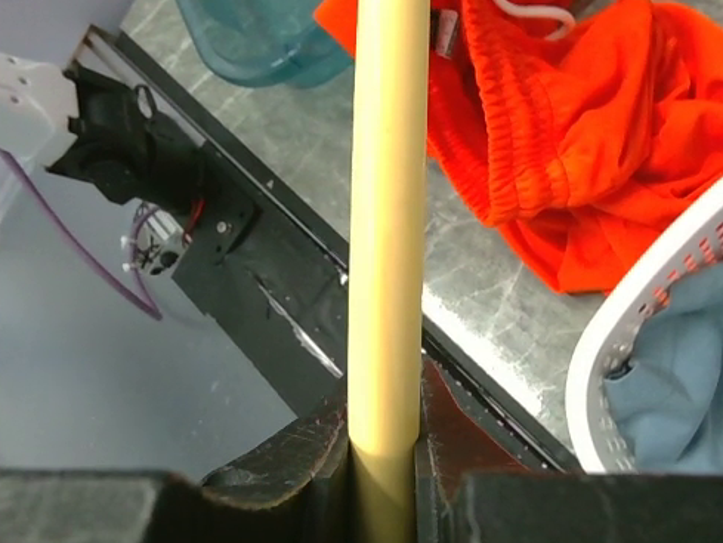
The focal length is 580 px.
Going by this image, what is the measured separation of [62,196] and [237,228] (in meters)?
0.299

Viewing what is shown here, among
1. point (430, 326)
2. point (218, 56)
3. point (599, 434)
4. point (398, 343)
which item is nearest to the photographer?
point (398, 343)

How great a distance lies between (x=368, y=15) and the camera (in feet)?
0.302

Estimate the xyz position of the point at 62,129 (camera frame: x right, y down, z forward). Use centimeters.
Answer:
(-21.8, -10.4, 45.0)

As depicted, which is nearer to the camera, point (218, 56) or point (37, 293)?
point (218, 56)

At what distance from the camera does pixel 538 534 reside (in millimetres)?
30

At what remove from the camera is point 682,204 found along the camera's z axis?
316 mm

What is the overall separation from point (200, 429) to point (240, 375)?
0.067 m

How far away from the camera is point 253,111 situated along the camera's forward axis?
586 mm

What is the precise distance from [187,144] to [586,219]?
0.406 m

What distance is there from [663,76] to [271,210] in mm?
344

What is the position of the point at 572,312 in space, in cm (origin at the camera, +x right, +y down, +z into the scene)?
(14.6, 2.9, 38.8)

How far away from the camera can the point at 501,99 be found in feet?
1.044

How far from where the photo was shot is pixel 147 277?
618mm

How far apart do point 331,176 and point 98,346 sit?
326mm

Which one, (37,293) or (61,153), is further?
(37,293)

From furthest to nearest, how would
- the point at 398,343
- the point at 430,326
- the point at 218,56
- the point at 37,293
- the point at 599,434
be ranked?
1. the point at 37,293
2. the point at 218,56
3. the point at 430,326
4. the point at 599,434
5. the point at 398,343

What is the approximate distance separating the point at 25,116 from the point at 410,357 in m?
0.440

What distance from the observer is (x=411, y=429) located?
90 mm

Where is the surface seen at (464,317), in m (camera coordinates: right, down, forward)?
(0.078, 0.035, 0.430)

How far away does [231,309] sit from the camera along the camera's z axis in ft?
1.804

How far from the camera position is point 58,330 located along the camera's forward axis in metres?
0.682

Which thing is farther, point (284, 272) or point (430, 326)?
point (284, 272)
